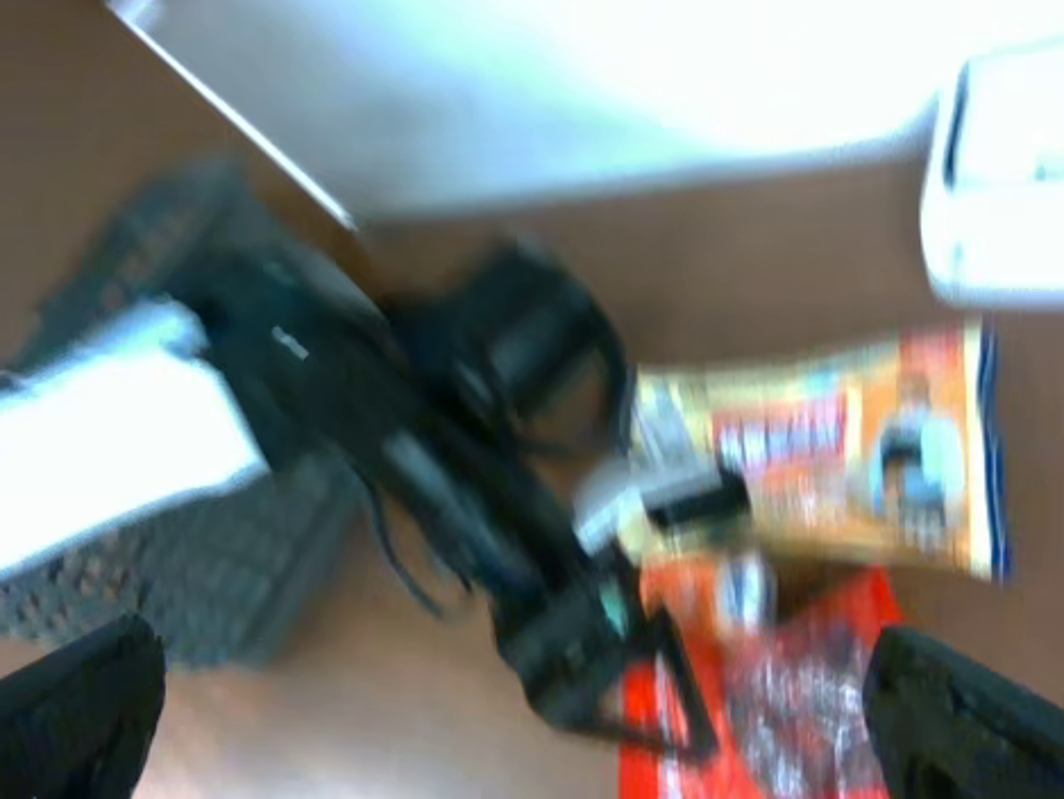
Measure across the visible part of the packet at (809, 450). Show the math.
Real size: about 21.0 cm
Edges: (634, 450), (999, 450)
Size in pixels = 999 - 634 = 365 px
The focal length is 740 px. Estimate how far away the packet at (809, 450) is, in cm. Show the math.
Depth = focal length * real size / size in pixels = 740 * 21.0 / 365 = 42.6 cm
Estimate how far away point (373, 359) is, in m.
0.271
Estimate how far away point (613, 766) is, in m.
0.425
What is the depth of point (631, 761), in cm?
38.2
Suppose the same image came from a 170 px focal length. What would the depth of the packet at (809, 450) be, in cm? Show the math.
Depth = focal length * real size / size in pixels = 170 * 21.0 / 365 = 9.8 cm
